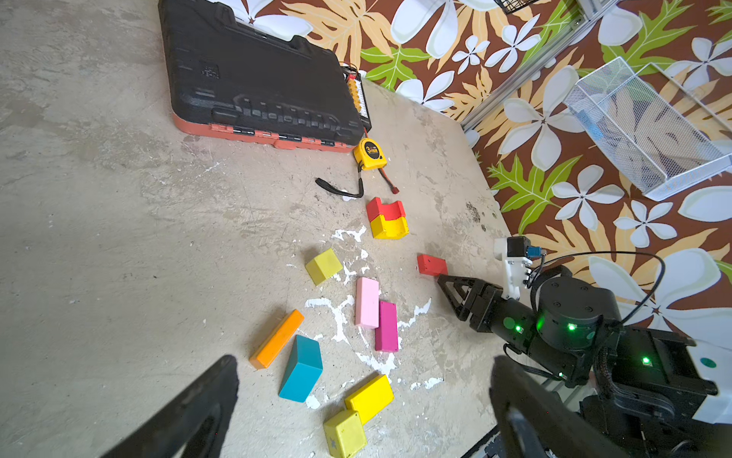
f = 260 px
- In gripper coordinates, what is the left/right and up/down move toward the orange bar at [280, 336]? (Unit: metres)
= left: 0.082 and down: 0.120
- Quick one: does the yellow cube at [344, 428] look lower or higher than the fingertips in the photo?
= lower
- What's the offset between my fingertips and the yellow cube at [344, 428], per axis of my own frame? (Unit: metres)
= left: 0.019, down: 0.197 and forward: 0.084
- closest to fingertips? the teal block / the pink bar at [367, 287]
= teal block
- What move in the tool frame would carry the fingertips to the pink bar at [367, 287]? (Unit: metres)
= right: 0.007, down: 0.146 and forward: 0.225
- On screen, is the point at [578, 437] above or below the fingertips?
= below
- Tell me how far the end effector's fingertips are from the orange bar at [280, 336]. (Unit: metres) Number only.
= 0.191
